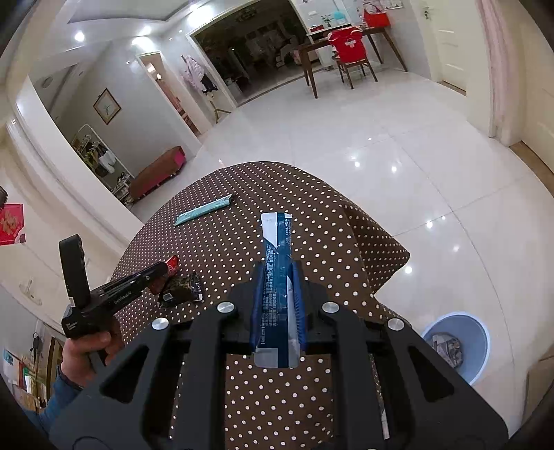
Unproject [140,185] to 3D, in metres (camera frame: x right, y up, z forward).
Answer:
(-2.246, 0.477, 2.959)

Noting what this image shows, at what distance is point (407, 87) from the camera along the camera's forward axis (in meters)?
1.765

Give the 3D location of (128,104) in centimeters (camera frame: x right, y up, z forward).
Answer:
(-225.5, 168.4, 233.9)

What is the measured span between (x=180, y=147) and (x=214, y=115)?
1.474m

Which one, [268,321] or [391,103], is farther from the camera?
[391,103]

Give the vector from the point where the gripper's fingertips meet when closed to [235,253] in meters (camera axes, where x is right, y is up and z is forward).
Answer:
(-0.053, -0.012, 0.131)

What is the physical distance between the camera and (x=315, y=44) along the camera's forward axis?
6.600 ft

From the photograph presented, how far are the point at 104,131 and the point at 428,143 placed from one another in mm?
4221

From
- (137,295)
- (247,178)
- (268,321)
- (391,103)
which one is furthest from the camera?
(391,103)

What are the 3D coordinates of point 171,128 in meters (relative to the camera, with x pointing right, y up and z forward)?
(-1.609, 1.302, 2.770)

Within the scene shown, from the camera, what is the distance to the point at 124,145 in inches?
107.41

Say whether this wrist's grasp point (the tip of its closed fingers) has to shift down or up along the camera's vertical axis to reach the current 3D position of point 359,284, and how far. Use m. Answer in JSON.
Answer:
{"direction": "down", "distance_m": 0.024}

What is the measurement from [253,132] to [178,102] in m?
2.142

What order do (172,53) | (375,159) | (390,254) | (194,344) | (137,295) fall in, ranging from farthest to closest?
(172,53) → (375,159) → (390,254) → (137,295) → (194,344)

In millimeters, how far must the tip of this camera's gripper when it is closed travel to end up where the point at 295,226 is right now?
122

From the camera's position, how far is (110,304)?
0.150 metres

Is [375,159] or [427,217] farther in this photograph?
[375,159]

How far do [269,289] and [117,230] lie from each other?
6.078 feet

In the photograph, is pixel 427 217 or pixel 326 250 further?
pixel 427 217

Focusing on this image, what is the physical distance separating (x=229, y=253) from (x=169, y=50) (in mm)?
4716

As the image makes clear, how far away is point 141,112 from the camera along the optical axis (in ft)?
8.175

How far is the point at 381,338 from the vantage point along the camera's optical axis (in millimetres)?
62

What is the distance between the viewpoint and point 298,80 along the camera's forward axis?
11.751 feet

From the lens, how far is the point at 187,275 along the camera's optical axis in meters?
0.273

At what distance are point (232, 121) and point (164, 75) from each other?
1.735 metres

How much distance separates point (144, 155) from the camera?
9.612 ft

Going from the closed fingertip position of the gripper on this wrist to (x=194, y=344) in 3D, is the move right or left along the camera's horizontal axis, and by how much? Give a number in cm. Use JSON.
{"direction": "left", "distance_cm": 2.8}
